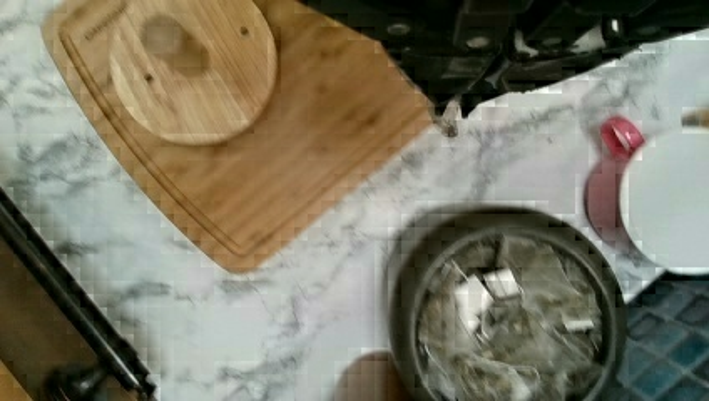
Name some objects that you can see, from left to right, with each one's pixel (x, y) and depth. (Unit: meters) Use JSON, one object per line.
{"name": "round wooden lid", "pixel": [191, 72], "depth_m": 0.427}
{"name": "wooden cutting board", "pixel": [338, 107], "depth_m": 0.467}
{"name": "dark cooking pot", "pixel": [422, 248], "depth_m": 0.355}
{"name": "red mug", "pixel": [621, 137], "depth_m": 0.424}
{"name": "white plate", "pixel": [664, 199], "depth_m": 0.395}

